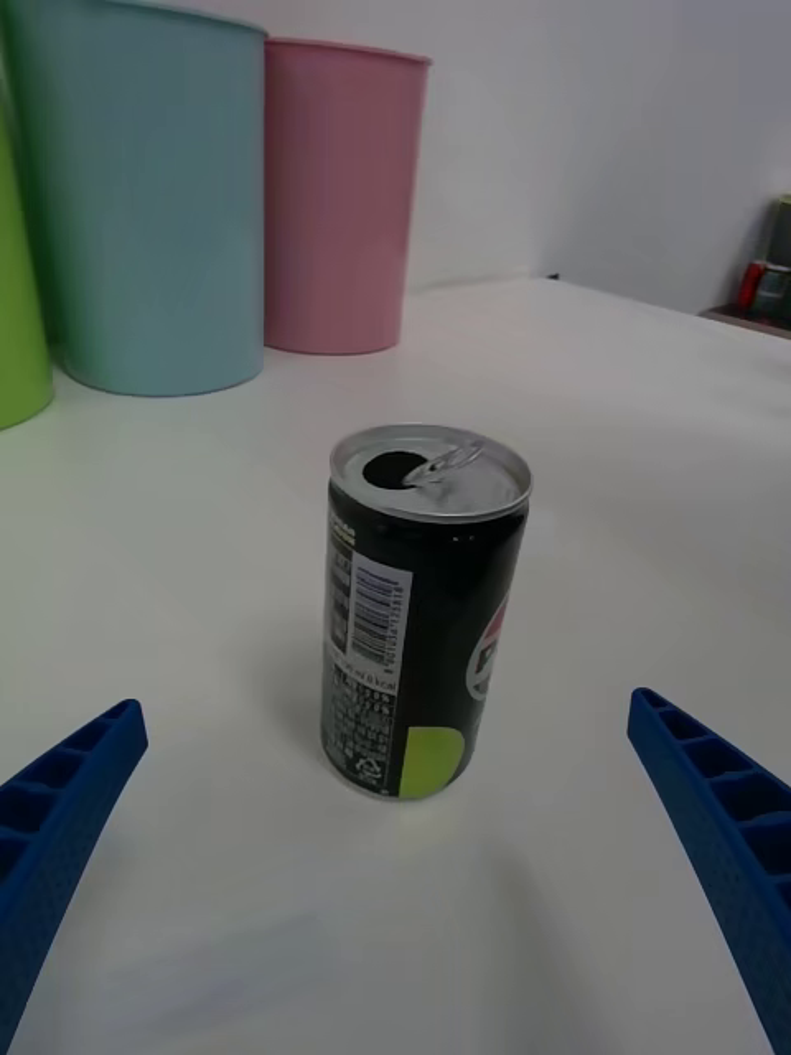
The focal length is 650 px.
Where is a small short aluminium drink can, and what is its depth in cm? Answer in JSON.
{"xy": [425, 609], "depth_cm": 15.9}
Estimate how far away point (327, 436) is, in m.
0.424
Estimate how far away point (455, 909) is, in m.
0.172
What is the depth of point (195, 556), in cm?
29.8
